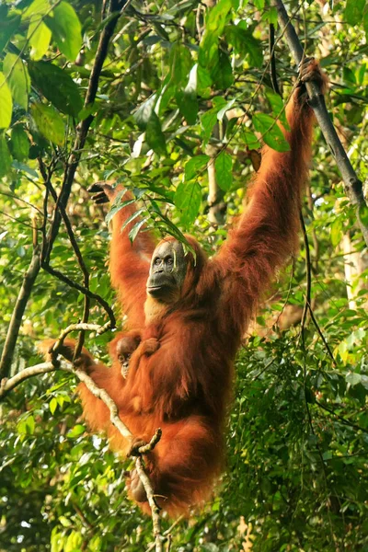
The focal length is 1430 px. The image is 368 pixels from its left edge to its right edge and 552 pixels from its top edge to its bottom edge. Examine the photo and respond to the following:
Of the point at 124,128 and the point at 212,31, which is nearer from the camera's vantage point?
the point at 212,31

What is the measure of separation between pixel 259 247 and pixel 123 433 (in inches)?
162

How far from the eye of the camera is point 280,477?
9289mm

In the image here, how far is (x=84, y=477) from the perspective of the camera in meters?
10.5

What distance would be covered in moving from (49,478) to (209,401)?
360 inches

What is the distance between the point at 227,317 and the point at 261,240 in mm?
518

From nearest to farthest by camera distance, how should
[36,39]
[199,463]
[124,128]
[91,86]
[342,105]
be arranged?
[36,39] < [91,86] < [199,463] < [124,128] < [342,105]

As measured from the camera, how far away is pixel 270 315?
40.4 ft

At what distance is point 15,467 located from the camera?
36.9 feet

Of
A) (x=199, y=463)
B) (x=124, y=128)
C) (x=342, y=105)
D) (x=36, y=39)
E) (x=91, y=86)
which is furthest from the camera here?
(x=342, y=105)

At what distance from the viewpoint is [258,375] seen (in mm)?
8336

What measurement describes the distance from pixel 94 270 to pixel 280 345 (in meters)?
3.37

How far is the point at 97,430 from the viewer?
33.6ft

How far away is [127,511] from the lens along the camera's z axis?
10.8 meters

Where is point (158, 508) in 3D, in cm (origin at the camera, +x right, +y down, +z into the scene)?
(-7, 63, 386)

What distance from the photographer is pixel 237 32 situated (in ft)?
16.9

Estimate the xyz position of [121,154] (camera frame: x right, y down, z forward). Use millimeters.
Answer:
(-492, -966, 11352)

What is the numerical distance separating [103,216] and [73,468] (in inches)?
264

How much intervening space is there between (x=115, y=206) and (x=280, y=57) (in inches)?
301

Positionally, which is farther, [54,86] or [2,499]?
[2,499]

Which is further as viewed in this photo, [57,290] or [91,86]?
[57,290]

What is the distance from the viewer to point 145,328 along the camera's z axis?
948 centimetres

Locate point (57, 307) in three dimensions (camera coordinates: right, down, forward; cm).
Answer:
(-105, 26, 1184)
